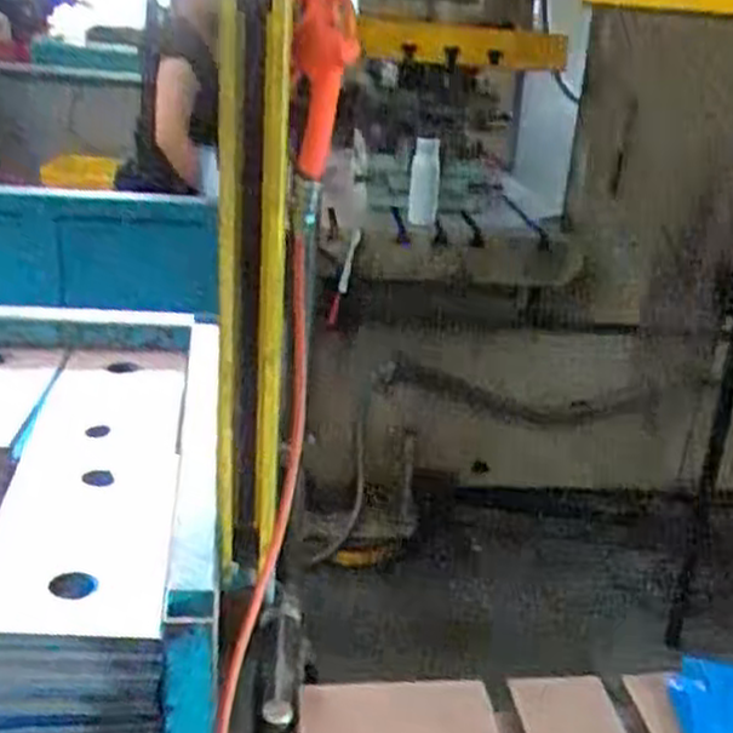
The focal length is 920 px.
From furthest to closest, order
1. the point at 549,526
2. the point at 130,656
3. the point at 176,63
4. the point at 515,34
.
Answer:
the point at 549,526 > the point at 176,63 > the point at 515,34 > the point at 130,656

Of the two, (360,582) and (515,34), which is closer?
(515,34)

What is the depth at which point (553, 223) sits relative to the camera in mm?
2624

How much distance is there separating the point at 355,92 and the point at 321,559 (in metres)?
1.40

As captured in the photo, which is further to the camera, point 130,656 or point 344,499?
point 344,499

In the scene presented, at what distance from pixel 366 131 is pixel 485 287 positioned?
0.59 m

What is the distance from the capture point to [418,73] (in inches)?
98.44

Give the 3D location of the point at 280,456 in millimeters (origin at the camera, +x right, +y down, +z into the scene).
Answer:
(-80, 84, 865)

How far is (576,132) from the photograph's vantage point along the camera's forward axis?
2.70 metres

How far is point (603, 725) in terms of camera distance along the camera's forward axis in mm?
770

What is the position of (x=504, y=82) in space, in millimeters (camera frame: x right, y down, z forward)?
(360, -737, 2421)

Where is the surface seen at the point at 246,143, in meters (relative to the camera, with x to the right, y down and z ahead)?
(-0.093, -0.173, 0.728)

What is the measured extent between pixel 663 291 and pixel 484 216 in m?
0.55

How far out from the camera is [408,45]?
7.743ft

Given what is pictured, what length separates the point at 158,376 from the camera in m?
1.14

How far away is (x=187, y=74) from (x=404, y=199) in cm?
67.1

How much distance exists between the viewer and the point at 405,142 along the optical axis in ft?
8.06

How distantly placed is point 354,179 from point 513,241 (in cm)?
49.0

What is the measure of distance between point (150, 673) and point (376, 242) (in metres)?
1.93

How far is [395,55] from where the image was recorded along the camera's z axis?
244.1 centimetres

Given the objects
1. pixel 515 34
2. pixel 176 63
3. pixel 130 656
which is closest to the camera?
pixel 130 656

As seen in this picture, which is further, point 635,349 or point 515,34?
point 635,349

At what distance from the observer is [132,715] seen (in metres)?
0.71
